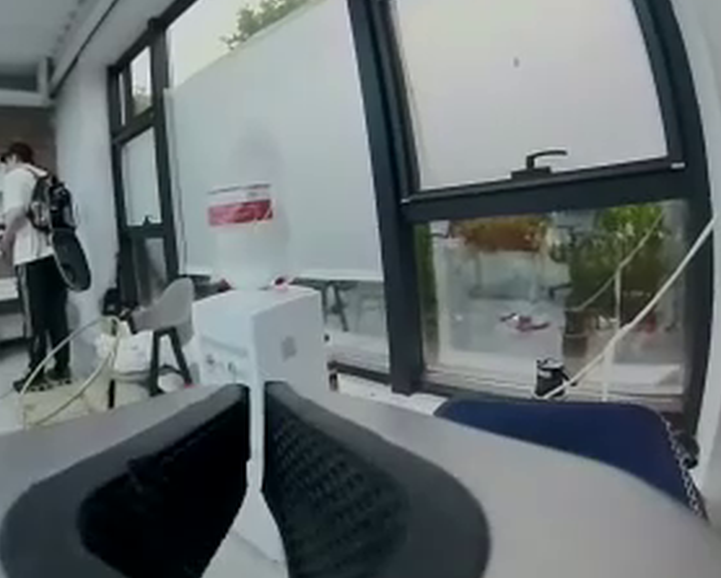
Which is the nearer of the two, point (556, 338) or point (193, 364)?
point (556, 338)

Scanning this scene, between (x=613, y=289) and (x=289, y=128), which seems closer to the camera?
(x=613, y=289)

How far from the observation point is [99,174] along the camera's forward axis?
2.85 metres

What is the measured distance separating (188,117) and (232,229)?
5.378 feet

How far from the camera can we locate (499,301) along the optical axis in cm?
137.8

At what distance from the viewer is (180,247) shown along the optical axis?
251.9 cm

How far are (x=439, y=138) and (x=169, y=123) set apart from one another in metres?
1.98

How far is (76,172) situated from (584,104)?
3748 millimetres

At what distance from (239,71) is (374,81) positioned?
963mm

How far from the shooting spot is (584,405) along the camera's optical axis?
19.99 inches

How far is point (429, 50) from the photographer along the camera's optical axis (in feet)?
4.04

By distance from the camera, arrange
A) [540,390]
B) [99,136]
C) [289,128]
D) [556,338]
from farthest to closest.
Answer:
1. [99,136]
2. [289,128]
3. [556,338]
4. [540,390]

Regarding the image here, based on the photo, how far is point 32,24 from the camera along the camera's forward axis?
198.6 centimetres

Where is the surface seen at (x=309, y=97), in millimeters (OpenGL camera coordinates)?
(-198, 842, -1586)

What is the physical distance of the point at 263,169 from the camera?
105.6 cm

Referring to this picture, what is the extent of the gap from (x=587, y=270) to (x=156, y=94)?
8.891 ft

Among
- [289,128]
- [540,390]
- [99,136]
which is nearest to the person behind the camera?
[540,390]

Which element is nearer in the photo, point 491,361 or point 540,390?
point 540,390

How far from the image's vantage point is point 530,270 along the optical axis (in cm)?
128.8

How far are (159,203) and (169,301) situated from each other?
0.97m

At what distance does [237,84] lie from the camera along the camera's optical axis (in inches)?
72.81

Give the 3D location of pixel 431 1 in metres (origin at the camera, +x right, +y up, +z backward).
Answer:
(0.304, 0.977, -1.161)

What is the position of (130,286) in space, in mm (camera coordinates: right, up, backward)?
(-2002, -54, -3110)
